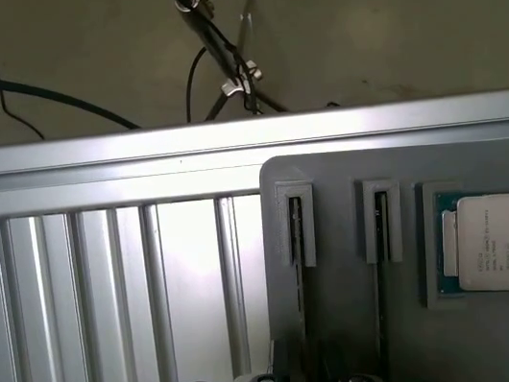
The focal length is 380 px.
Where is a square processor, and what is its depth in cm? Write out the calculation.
Position in the image: (497, 242)
Opposite edges: (497, 194), (500, 290)
Size in the image = √((500 - 497)² + (290 - 194)²) = 96 px
Physical size ≈ 4.3 cm
Depth = focal length × physical size / size in the image = 380 × 4.3 / 96 = 17.0 cm
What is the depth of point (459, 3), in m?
1.021
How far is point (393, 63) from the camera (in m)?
1.037
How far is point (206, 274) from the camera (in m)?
0.194
